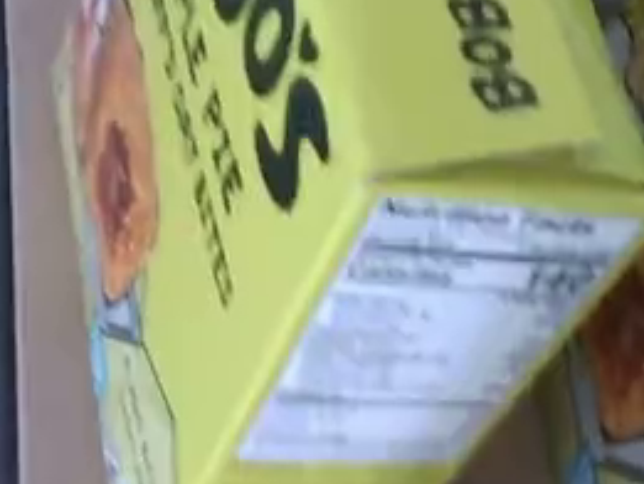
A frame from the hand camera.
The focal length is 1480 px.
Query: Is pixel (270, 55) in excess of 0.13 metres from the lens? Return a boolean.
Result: true
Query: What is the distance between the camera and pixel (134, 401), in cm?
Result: 29.3 centimetres
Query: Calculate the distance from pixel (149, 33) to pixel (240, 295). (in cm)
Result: 7.0 centimetres
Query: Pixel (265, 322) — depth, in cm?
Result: 22.6 centimetres
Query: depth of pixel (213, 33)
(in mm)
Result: 249 millimetres
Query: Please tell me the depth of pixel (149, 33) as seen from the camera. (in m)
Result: 0.284 metres
